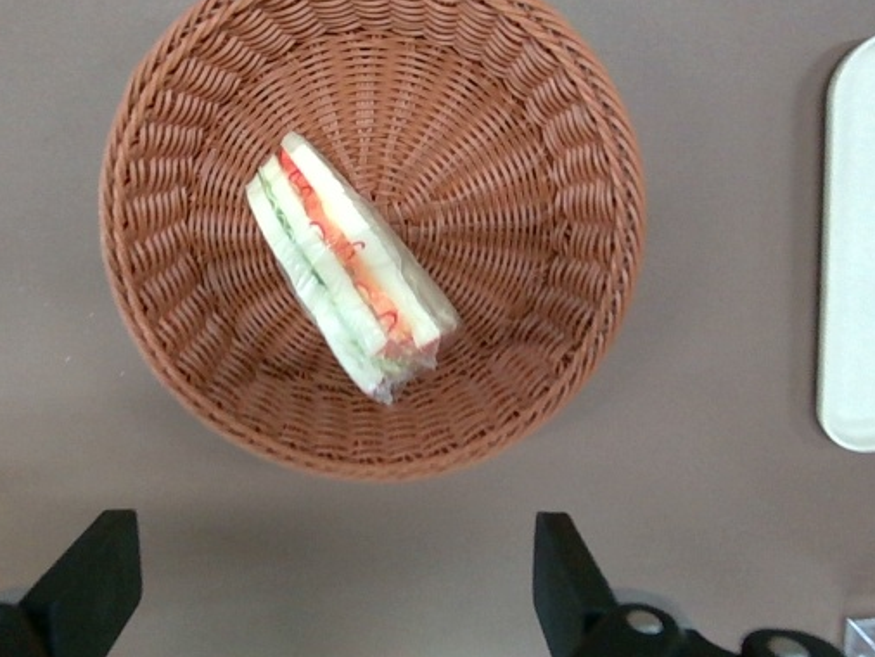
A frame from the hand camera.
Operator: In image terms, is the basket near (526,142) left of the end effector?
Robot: No
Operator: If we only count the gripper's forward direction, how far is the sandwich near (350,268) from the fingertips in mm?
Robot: 173 millimetres
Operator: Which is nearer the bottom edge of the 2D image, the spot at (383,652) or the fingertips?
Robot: The spot at (383,652)
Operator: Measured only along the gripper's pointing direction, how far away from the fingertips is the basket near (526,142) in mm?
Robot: 245 millimetres
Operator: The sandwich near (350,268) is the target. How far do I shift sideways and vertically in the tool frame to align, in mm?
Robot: Left: 7 millimetres and up: 43 millimetres
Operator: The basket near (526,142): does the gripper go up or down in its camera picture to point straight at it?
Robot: Up
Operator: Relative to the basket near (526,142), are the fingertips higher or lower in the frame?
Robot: Lower
